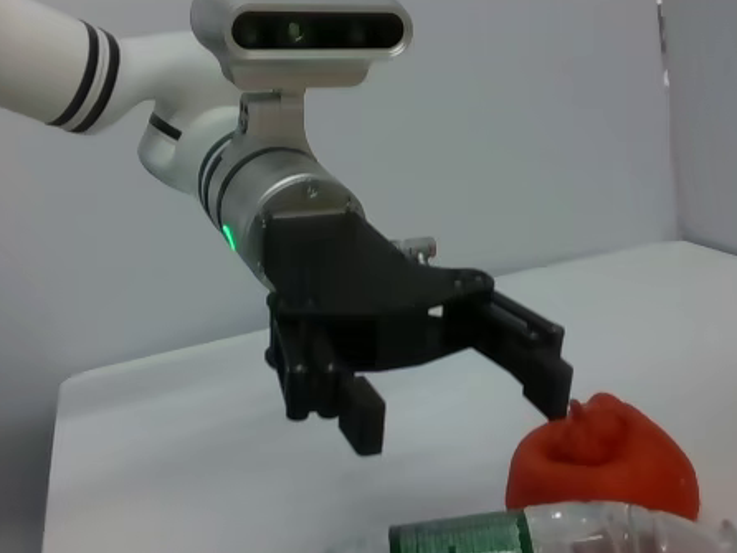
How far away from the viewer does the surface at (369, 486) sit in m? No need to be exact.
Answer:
about 0.57 m
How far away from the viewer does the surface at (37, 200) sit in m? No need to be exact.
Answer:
about 0.82 m
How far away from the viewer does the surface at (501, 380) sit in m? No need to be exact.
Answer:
about 0.69 m
